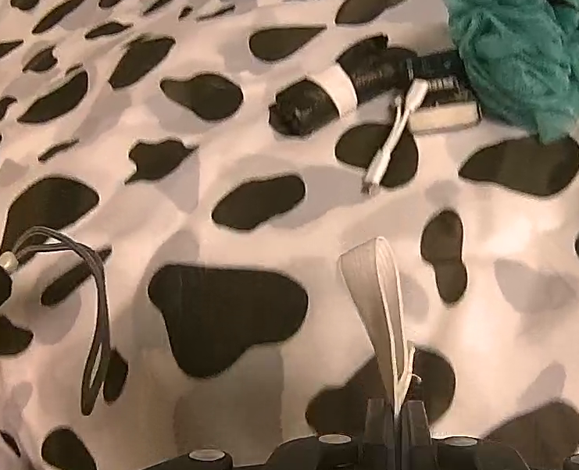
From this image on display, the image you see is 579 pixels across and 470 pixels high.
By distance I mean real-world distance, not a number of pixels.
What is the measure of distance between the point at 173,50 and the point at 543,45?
341 mm

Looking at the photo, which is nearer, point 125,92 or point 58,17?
point 125,92

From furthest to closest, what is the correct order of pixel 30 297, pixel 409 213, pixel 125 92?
pixel 125 92, pixel 30 297, pixel 409 213

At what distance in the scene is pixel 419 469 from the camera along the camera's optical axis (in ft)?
0.308

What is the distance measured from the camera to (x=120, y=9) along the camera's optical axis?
70.1 cm

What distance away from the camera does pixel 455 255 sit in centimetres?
31.6

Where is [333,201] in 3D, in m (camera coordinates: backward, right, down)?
(-0.375, 0.028, -0.021)

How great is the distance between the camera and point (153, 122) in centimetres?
48.4

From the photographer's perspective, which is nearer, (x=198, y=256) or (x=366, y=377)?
(x=366, y=377)

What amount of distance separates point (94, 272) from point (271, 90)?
0.211 metres

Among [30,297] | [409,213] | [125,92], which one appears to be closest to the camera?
[409,213]

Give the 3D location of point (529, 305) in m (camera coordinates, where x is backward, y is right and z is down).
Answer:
(-0.285, 0.124, 0.036)

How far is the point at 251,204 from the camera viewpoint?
1.285 feet

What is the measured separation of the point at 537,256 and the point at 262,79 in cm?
29.1

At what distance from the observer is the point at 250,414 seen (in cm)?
29.1

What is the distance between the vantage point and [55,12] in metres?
0.742

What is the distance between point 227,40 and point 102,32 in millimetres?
239

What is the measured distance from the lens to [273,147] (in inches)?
16.88

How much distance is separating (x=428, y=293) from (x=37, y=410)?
9.97 inches

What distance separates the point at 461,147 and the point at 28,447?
1.161 ft

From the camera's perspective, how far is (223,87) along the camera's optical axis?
0.502m

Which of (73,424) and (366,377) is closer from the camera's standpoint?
(366,377)

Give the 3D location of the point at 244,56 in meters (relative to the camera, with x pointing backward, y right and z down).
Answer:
(-0.514, -0.044, -0.161)
